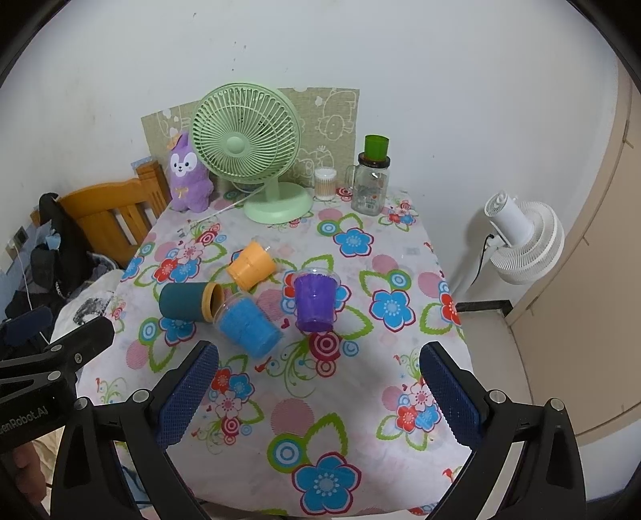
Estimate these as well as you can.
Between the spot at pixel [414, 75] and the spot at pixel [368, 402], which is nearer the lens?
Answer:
spot at pixel [368, 402]
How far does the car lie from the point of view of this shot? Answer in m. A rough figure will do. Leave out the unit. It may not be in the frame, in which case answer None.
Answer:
None
